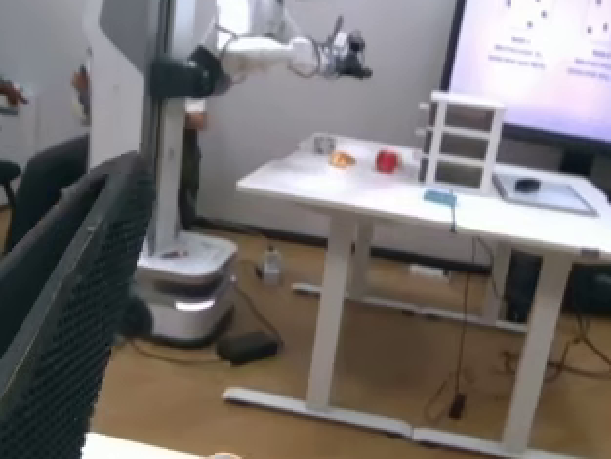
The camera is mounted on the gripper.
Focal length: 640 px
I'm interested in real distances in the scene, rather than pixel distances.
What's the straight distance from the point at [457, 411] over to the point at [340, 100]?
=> Close to 181 centimeters.
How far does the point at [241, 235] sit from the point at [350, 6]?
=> roughly 139 centimeters
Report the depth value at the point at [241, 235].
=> 364 centimeters from the camera.
